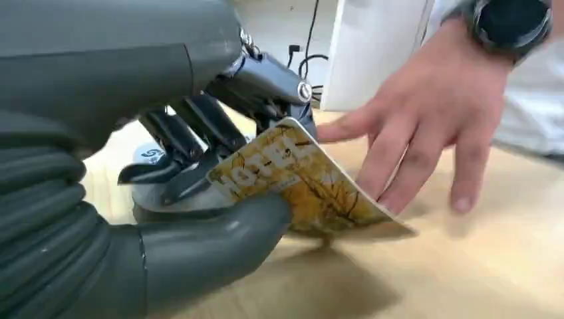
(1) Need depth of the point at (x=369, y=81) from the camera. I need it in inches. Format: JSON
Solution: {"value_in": 19.5}
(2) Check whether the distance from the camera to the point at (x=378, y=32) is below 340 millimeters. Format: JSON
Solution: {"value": false}
